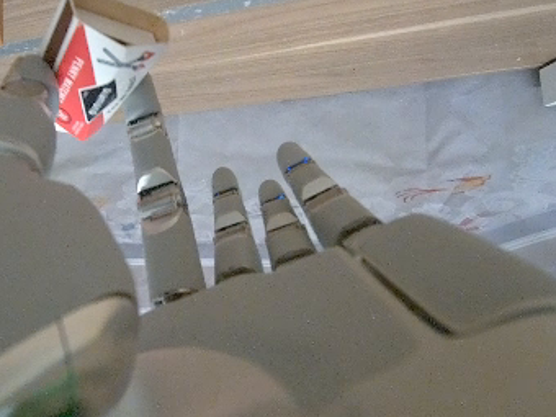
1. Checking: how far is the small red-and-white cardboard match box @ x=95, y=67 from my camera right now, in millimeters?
The camera is 112 millimeters from the small red-and-white cardboard match box @ x=95, y=67.
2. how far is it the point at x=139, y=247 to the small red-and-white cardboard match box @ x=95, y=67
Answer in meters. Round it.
It comes to 0.44 meters.
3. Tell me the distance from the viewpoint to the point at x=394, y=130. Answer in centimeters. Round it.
55 centimeters or so.
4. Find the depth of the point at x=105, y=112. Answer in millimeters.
Depth: 130 millimeters.
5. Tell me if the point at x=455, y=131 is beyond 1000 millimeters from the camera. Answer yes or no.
No
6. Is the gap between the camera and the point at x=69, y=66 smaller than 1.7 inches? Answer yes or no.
No
